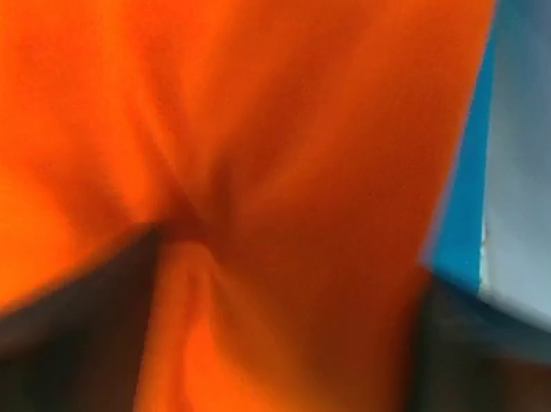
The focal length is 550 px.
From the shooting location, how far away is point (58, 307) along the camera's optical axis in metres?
0.09

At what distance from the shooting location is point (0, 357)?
0.07 m

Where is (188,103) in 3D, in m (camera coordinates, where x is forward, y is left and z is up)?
(0.135, 0.022, 0.026)

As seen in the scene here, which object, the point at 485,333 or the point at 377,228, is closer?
the point at 485,333

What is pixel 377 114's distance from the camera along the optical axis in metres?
0.13

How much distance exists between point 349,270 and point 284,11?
0.06 m

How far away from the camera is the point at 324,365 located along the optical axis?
0.13 m

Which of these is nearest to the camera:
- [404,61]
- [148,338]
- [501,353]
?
[501,353]

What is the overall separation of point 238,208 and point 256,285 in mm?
20

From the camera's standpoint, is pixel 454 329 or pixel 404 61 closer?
pixel 454 329

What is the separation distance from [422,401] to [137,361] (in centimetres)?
6.7

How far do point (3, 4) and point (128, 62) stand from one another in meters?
0.04

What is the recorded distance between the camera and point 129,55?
0.13 m

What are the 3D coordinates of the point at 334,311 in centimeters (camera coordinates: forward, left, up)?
(13.4, -1.4, -2.5)

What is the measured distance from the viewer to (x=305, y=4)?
0.416 feet

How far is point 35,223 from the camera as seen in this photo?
14.9 centimetres

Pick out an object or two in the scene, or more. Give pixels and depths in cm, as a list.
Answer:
- orange tee (229, 32): 12.9 cm

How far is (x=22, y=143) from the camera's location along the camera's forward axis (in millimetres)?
144
